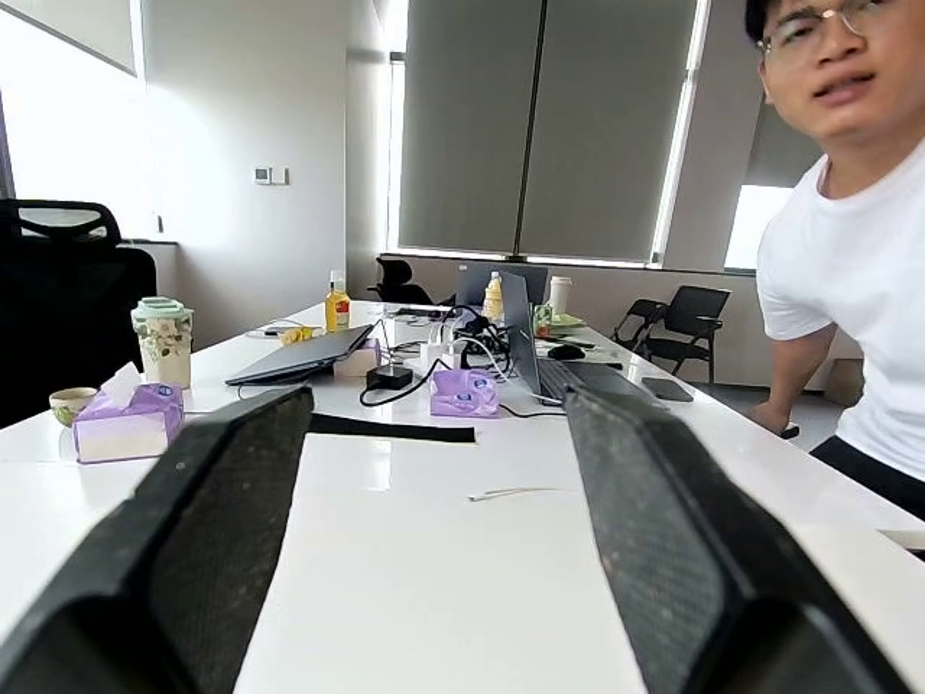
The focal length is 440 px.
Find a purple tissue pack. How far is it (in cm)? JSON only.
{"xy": [460, 393], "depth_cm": 74.8}
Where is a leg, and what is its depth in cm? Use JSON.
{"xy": [885, 480], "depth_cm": 74.2}
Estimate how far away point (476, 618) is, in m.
0.339
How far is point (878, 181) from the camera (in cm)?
54.0
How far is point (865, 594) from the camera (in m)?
0.391
